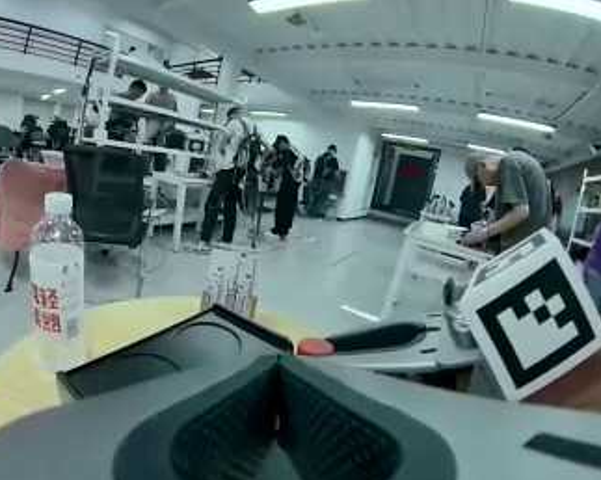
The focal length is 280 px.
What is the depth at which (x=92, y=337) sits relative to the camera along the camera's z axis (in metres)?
0.363

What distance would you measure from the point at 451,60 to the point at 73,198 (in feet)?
12.987

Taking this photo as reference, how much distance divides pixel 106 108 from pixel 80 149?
3.995 ft

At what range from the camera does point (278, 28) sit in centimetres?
306.0

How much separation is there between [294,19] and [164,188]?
8.529ft

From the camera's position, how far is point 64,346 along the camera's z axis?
265 millimetres

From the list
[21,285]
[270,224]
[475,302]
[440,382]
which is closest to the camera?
[475,302]

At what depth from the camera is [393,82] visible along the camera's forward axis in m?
4.157

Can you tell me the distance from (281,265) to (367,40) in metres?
2.974

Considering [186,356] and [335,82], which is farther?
[335,82]

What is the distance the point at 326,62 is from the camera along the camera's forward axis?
3591mm

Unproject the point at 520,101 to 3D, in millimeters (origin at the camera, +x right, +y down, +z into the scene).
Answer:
(3470, -2087, 3510)

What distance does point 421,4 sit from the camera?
6.840 ft

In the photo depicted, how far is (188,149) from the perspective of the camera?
310.3 cm

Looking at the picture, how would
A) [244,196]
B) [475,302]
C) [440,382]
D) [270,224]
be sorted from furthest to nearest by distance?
[270,224] → [244,196] → [440,382] → [475,302]

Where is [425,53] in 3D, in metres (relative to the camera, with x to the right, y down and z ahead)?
(1.569, -2.257, 2.896)

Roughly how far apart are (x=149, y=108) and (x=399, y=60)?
299.5 cm

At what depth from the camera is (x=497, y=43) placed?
2.334 m

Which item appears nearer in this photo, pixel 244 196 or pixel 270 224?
pixel 244 196

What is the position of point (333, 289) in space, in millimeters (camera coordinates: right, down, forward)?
(324, 477, 2692)

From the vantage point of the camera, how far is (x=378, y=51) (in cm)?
311.8

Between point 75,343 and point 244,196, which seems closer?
point 75,343

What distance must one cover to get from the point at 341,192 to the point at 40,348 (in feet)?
15.824
